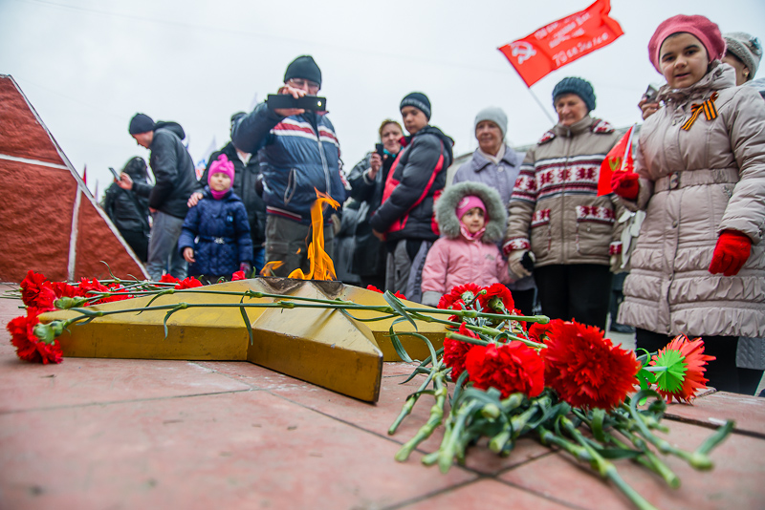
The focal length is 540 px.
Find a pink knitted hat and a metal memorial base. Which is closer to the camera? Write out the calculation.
Pink knitted hat: pixel (692, 29), depth ~ 162.3 cm
Metal memorial base: pixel (273, 332), depth ~ 111.5 cm
Compare the depths: 111.5 < 162.3
Closer: metal memorial base
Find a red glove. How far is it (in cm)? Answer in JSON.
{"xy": [730, 253], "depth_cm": 144.3}
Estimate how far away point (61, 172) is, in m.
2.26
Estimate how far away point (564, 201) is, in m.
2.07
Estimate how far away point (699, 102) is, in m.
1.64
